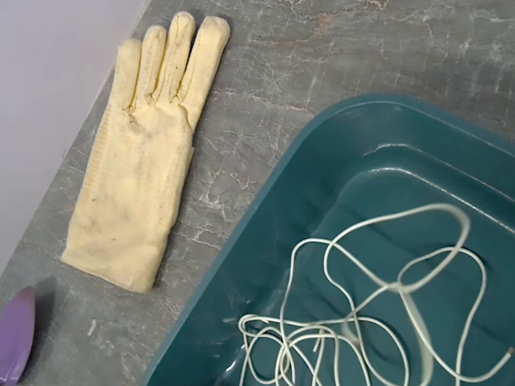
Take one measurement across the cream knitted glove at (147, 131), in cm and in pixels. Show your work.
True size ≈ 24.6 cm
Edges: (106, 278), (182, 12)
Size in the image = √((182 - 106)² + (278 - 12)²) = 277 px
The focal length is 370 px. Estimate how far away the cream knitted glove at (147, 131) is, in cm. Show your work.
Depth = focal length × true size / size in the image = 370 × 24.6 / 277 = 32.9 cm
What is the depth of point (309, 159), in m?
0.213
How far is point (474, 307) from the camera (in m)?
0.201
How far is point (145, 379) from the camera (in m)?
0.218
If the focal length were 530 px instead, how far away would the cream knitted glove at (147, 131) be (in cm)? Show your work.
Depth = focal length × true size / size in the image = 530 × 24.6 / 277 = 47.1 cm
